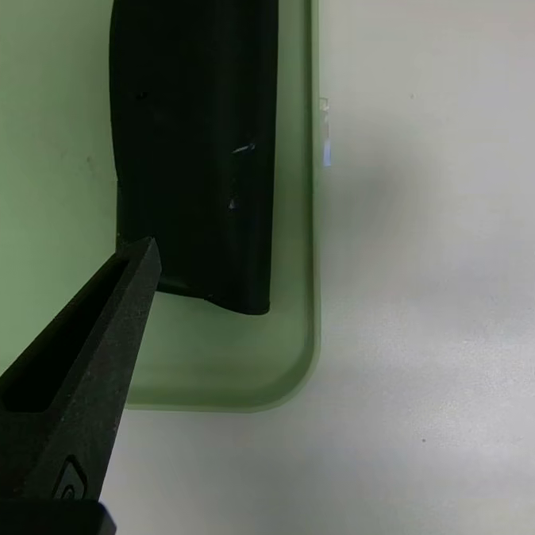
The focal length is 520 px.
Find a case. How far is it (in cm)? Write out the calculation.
Location: (194, 150)
Edges: (114, 149), (275, 153)
Size in the image = sqrt((275 - 114)**2 + (153 - 149)**2) = 161 px
True size ~ 6.4 cm
Distance from the camera = focal length * true size / size in the image = 520 * 6.4 / 161 = 20.7 cm
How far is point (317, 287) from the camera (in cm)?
23.4
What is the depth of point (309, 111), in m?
0.228
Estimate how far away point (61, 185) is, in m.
0.241
